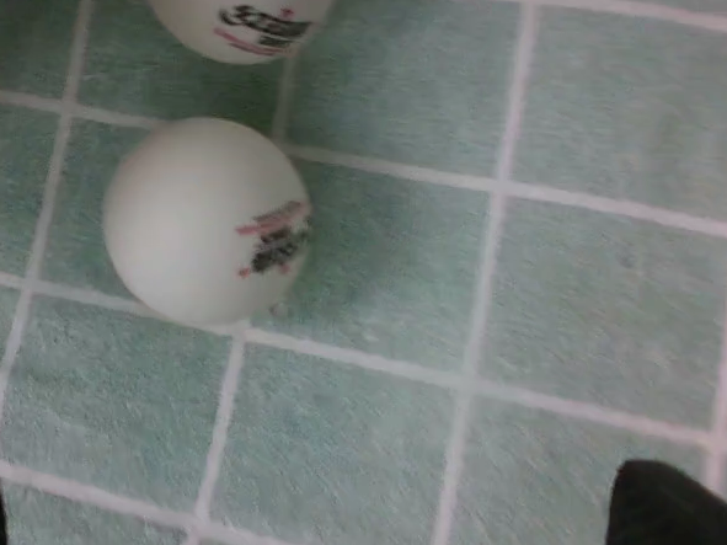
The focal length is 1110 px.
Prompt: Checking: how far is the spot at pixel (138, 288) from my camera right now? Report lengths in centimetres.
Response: Its depth is about 21.0 cm.

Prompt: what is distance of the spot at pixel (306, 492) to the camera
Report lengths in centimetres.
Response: The spot at pixel (306, 492) sits about 22.9 cm away.

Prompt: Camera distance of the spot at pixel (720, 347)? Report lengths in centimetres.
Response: Close to 22.5 cm.

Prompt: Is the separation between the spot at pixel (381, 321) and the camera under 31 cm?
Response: Yes

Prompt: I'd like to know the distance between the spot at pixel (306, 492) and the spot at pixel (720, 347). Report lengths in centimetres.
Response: They're about 8.6 cm apart.

